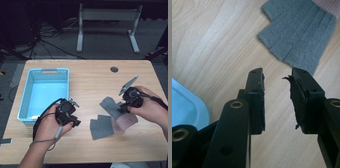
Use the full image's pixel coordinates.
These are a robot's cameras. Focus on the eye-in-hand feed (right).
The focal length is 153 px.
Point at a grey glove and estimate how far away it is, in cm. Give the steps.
Position in the image: (301, 33)
Edges: (268, 18), (326, 44)
Apparent size = sqrt((326 - 268)^2 + (44 - 18)^2) = 64 px
Physical size ≈ 9.4 cm
Depth = focal length * physical size / apparent size = 153 * 9.4 / 64 = 22.5 cm
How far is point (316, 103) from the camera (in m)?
0.081
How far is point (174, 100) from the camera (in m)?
0.181
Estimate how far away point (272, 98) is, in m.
0.204
